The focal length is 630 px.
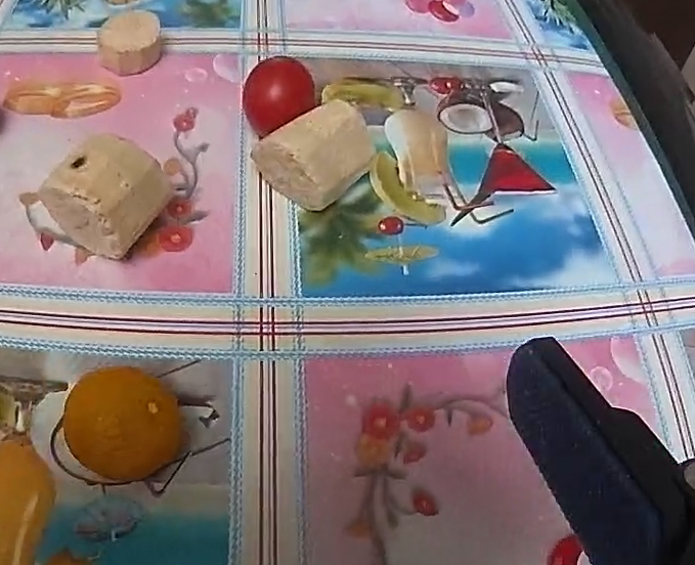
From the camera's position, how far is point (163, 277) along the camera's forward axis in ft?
0.682

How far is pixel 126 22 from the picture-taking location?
25.2cm

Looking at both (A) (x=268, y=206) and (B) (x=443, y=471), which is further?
(A) (x=268, y=206)

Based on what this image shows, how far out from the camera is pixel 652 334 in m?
0.222

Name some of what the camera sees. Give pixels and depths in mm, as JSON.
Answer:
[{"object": "red tomato", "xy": [277, 91], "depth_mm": 230}, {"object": "yellow-orange fruit", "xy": [125, 424], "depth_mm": 158}]

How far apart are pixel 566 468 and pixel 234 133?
19.5 centimetres

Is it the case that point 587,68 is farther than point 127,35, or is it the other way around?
point 587,68

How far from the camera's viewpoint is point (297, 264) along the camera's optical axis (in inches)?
8.62

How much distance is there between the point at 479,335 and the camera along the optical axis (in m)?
0.214

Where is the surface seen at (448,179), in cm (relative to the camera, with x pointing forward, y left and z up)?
(25.1, -4.1, 4.0)

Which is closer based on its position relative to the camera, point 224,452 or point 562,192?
point 224,452

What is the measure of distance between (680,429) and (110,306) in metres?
0.203

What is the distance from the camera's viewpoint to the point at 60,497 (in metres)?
0.162

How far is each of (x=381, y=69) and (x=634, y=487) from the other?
0.795 feet

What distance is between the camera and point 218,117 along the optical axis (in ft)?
0.826

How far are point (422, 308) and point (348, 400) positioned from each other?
0.043 m

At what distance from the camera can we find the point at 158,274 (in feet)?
0.682

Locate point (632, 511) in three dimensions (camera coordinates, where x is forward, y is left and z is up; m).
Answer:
(0.075, -0.039, -0.032)
